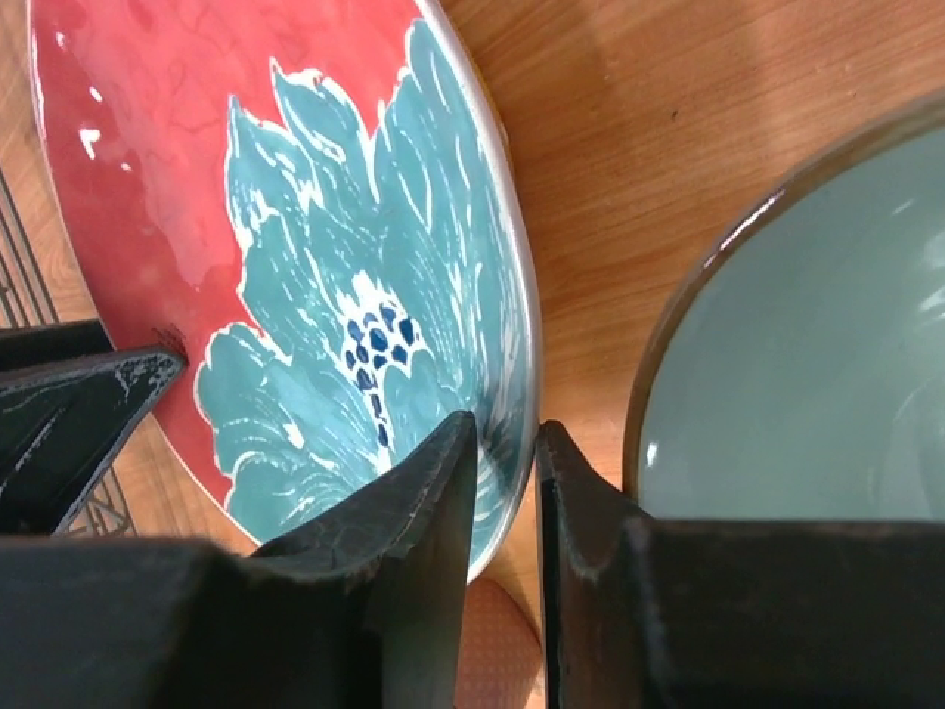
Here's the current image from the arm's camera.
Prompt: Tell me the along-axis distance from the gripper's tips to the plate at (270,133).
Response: 3.6 inches more.

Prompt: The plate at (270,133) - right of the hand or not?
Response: no

